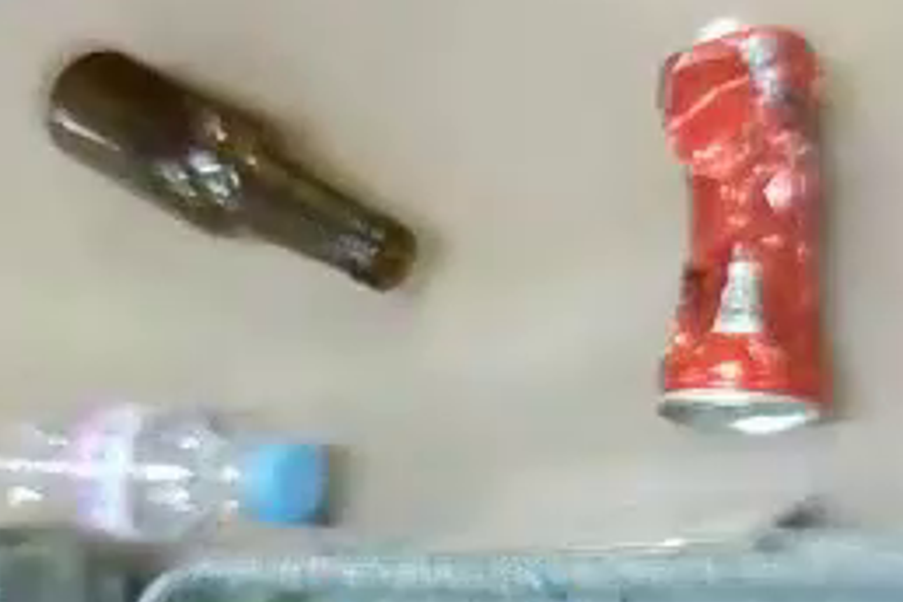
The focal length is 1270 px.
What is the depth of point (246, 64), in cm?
54.5
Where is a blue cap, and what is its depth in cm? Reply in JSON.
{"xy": [281, 474], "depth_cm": 45.1}
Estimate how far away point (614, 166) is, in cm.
44.3
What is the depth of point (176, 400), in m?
0.533
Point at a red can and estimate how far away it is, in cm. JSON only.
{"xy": [750, 369], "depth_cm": 35.7}
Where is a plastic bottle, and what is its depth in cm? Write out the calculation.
Pixel: (134, 474)
Endpoints: (145, 407), (145, 540)
Span in the image = 540 - 407 = 133 px
Physical span ≈ 5.7 cm
Depth = focal length × physical span / span in the image = 1270 × 5.7 / 133 = 54.4 cm
